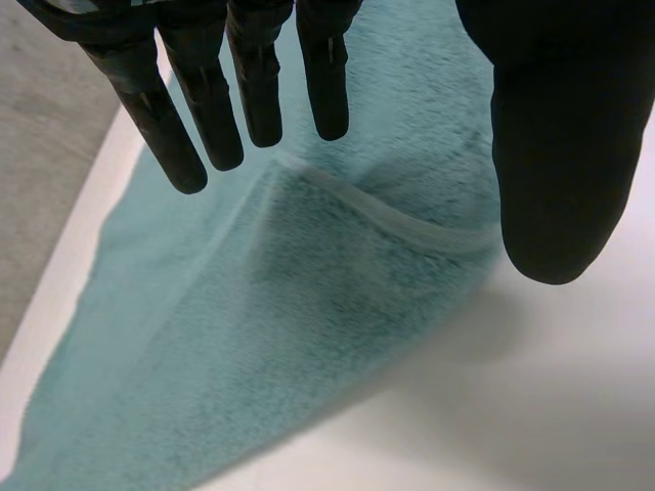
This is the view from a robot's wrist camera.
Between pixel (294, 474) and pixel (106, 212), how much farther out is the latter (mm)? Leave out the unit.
352
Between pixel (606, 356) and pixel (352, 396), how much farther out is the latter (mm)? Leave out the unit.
43
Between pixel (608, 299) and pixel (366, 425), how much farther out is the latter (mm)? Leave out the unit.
29
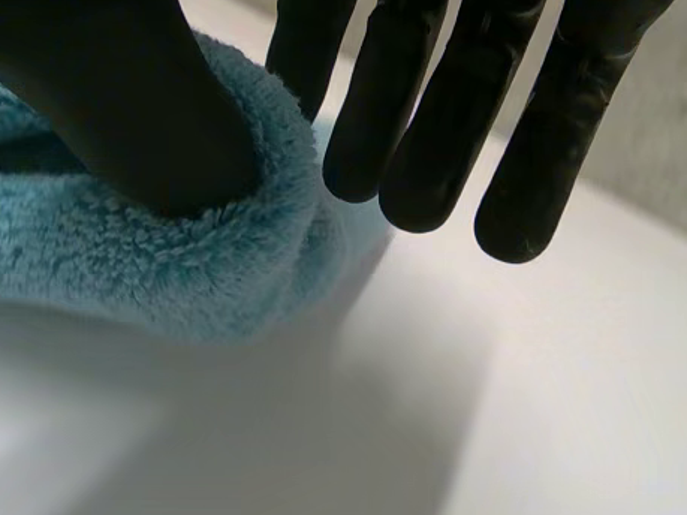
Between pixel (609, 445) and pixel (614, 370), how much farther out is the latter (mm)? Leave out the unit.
47
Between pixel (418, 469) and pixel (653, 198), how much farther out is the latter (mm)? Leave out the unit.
431
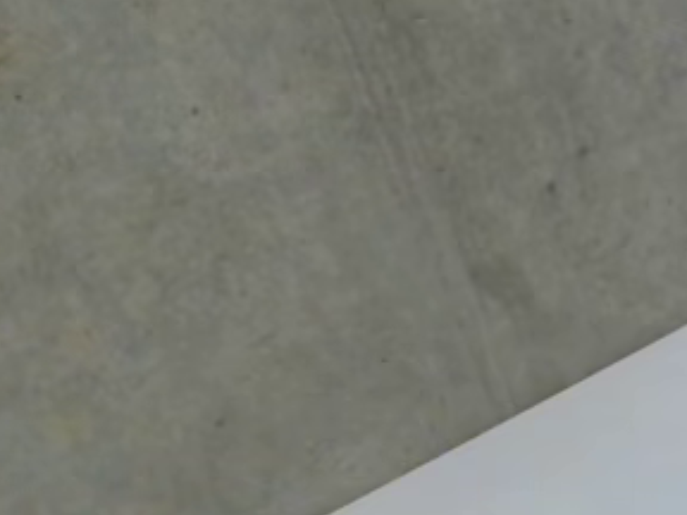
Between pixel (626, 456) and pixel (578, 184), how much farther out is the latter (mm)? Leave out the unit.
107
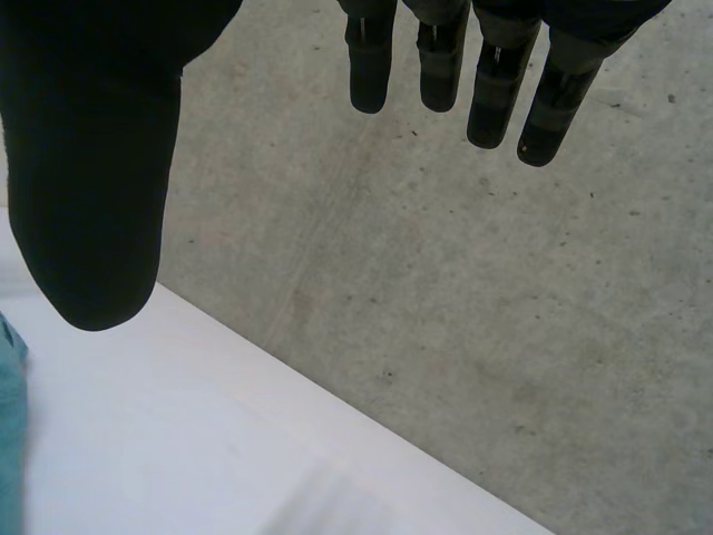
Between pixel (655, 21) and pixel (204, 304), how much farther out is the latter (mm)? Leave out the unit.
220
